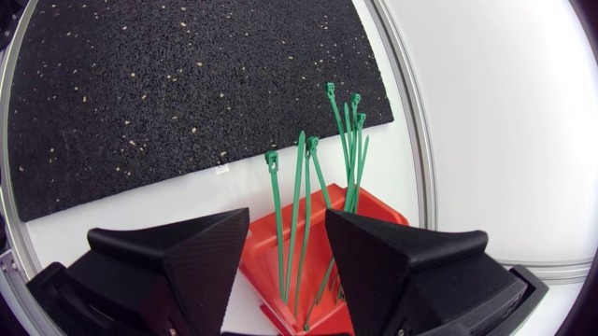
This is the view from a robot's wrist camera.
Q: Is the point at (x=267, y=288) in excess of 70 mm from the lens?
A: yes
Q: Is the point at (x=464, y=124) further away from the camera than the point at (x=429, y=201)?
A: no
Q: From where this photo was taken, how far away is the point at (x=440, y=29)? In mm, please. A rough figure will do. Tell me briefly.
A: Roughly 308 mm from the viewpoint.
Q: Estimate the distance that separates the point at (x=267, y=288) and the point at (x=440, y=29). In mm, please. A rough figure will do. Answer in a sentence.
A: That's roughly 537 mm.
